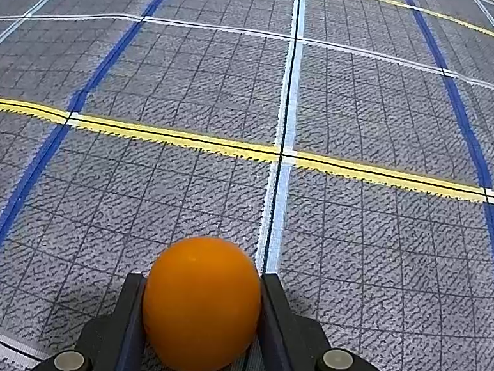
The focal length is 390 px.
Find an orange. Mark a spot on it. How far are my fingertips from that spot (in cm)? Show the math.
Where the fingertips would meet: pixel (201, 293), depth: about 12.9 cm
Orange: pixel (200, 300), depth: about 9.6 cm
Forward = object depth - fingertip depth = 9.6 - 12.9 = -3.3 cm
Right of the fingertips: about -0.1 cm
Down from the fingertips: about -0.8 cm
Distance = sqrt(forward^2 + right^2 + down^2) = sqrt((-3.3)^2 + (-0.1)^2 + (-0.8)^2) = 3.4 cm
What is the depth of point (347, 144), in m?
0.172
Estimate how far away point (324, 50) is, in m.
0.225
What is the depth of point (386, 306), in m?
0.122
